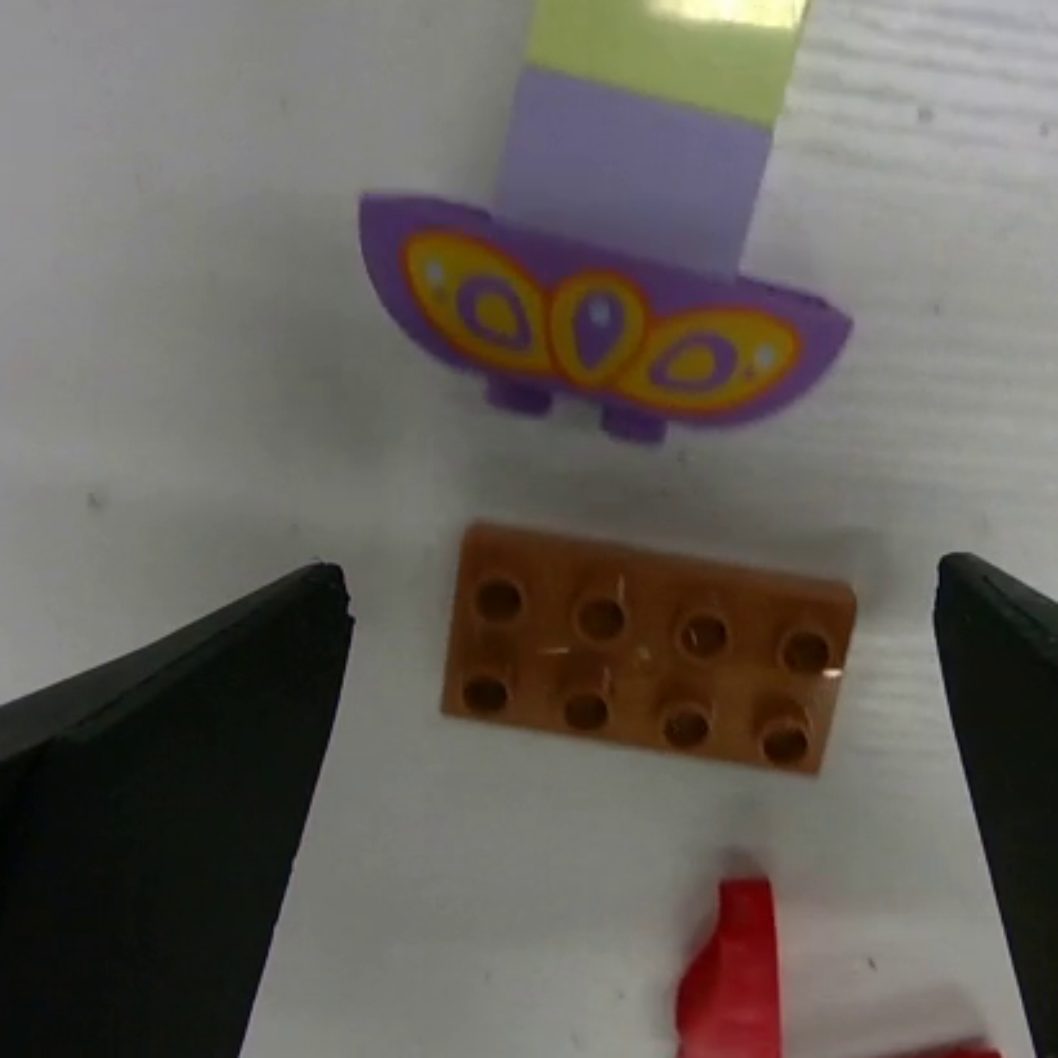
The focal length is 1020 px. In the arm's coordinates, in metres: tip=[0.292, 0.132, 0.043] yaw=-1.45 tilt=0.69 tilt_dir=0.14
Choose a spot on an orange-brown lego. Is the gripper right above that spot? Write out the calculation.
Orange-brown lego: pixel (581, 636)
Where the gripper would land: (643, 561)
Error right in the image: about -0.009 m
Error up in the image: about -0.011 m
Image right, in the arm's axes = (cos(yaw), sin(yaw)) = (cos(-1.45), sin(-1.45)) = (0.121, -0.993)
Image up, in the arm's axes = (-sin(yaw), cos(yaw)) = (0.993, 0.121)
Move = error right * image right + error up * image up = -0.009 * (0.121, -0.993) + (-0.011) * (0.993, 0.121) = (-0.012, 0.008) m
Target = tip + move = (0.292, 0.132) + (-0.012, 0.008) = (0.280, 0.140) m
Distance to move = sqrt((-0.012)^2 + 0.008^2) = 0.014 m
Lined up (within 0.02 m)? 0.014 < 0.02, so yes
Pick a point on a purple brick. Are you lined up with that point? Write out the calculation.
Purple brick: pixel (610, 169)
Where the gripper would land: (643, 561)
Error right in the image: about -0.001 m
Error up in the image: about 0.057 m
Image right, in the arm's axes = (cos(yaw), sin(yaw)) = (cos(-1.45), sin(-1.45)) = (0.121, -0.993)
Image up, in the arm's axes = (-sin(yaw), cos(yaw)) = (0.993, 0.121)
Move = error right * image right + error up * image up = -0.001 * (0.121, -0.993) + 0.057 * (0.993, 0.121) = (0.056, 0.008) m
Target = tip + move = (0.292, 0.132) + (0.056, 0.008) = (0.348, 0.140) m
Distance to move = sqrt(0.056^2 + 0.008^2) = 0.057 m
Lined up (within 0.02 m)? 0.057 >= 0.02, so no
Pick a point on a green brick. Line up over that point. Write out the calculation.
Green brick: pixel (667, 14)
Where the gripper would land: (643, 561)
Error right in the image: about 0.006 m
Error up in the image: about 0.074 m
Image right, in the arm's axes = (cos(yaw), sin(yaw)) = (cos(-1.45), sin(-1.45)) = (0.121, -0.993)
Image up, in the arm's axes = (-sin(yaw), cos(yaw)) = (0.993, 0.121)
Move = error right * image right + error up * image up = 0.006 * (0.121, -0.993) + 0.074 * (0.993, 0.121) = (0.074, 0.003) m
Target = tip + move = (0.292, 0.132) + (0.074, 0.003) = (0.366, 0.135) m
Distance to move = sqrt(0.074^2 + 0.003^2) = 0.074 m
Lined up already (within 0.02 m)? 0.074 >= 0.02, so no
